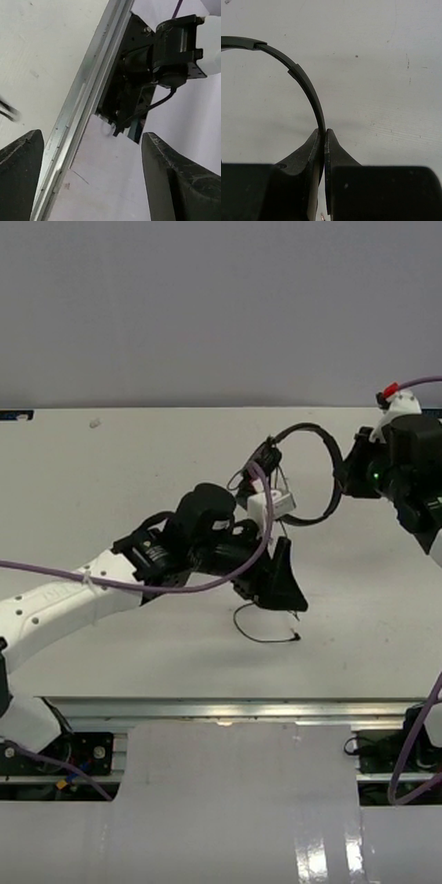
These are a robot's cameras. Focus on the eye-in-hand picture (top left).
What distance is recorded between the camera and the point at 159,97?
0.55 metres

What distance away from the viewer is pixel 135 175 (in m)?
0.48

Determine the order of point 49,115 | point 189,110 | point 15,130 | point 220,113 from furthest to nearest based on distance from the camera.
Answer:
point 220,113 > point 189,110 > point 49,115 > point 15,130

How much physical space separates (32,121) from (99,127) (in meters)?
0.11

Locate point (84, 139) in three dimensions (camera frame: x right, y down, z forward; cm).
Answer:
(-3.9, 4.2, 40.8)

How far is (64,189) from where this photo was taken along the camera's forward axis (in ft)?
1.24

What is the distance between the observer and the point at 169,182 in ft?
0.28

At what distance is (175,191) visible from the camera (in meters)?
0.08

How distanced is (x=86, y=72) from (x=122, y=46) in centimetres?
8.7

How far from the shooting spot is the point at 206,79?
0.67 m

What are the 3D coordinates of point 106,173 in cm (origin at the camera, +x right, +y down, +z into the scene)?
(-0.7, 9.7, 43.2)

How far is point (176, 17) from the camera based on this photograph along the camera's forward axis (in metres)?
0.58

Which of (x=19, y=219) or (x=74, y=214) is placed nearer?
(x=19, y=219)

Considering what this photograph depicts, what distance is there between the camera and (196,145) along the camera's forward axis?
2.028ft

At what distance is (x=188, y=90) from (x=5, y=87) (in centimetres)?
40.7

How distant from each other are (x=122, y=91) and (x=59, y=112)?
0.402 ft

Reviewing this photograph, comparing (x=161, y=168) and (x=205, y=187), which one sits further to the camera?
(x=161, y=168)

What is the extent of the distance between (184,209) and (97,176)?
0.36 meters

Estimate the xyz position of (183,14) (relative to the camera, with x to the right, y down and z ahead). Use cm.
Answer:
(16.3, -21.4, 61.8)

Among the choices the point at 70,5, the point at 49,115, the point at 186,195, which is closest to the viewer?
the point at 186,195

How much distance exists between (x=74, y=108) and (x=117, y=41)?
14.2cm

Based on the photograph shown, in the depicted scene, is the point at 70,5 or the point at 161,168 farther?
the point at 70,5

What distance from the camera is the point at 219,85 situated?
2.318 feet
